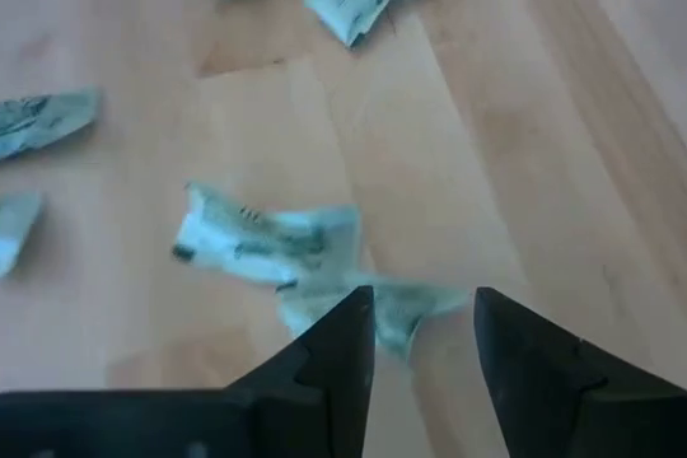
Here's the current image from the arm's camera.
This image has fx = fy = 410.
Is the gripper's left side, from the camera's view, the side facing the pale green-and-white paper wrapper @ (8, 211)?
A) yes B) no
A
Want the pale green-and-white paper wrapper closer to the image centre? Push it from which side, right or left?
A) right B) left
B
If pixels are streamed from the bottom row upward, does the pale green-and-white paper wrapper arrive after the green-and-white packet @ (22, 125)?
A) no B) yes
A
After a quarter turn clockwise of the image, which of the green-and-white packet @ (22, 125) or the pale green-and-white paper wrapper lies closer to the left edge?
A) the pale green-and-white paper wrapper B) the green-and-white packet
A
